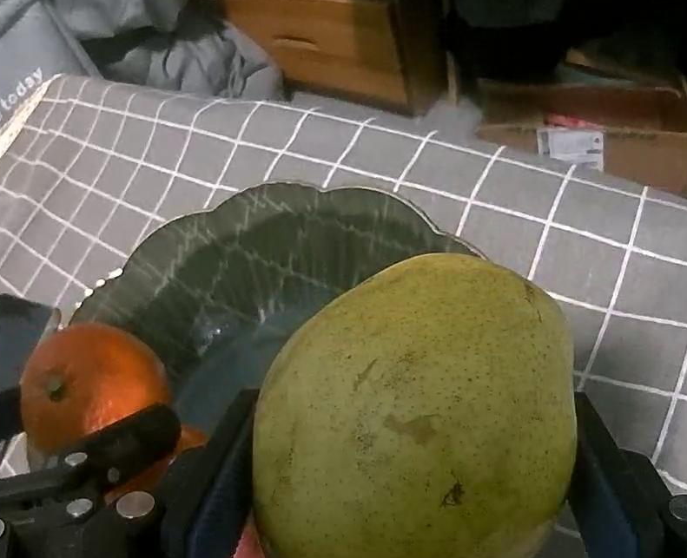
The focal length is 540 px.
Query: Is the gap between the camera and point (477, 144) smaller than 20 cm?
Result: no
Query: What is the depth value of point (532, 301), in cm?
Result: I'd say 9.2 cm.
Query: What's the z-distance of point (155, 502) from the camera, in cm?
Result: Depth: 7.6 cm.
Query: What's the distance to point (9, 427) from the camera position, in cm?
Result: Looks like 18.1 cm.
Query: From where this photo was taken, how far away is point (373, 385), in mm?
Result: The camera is 80 mm from point (373, 385).
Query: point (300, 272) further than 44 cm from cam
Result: no
